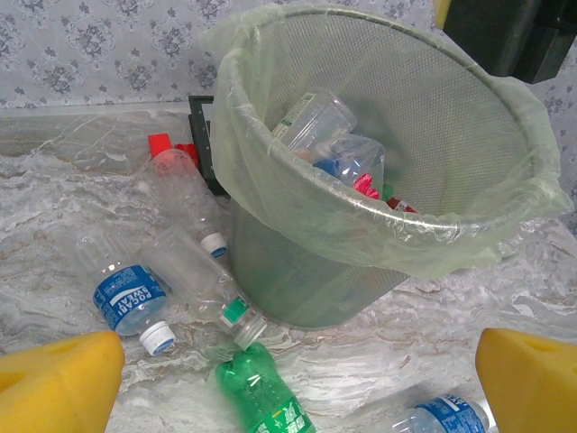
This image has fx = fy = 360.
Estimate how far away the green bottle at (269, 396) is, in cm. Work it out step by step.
Real size ≈ 5.6 cm
Opposite edges: (238, 416), (287, 386)
Size in the image = sqrt((287 - 238)^2 + (416 - 386)^2) = 57 px
Depth = focal length * real size / size in the image = 360 * 5.6 / 57 = 35.4 cm
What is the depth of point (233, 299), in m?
0.405
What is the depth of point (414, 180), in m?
0.439
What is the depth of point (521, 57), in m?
0.141
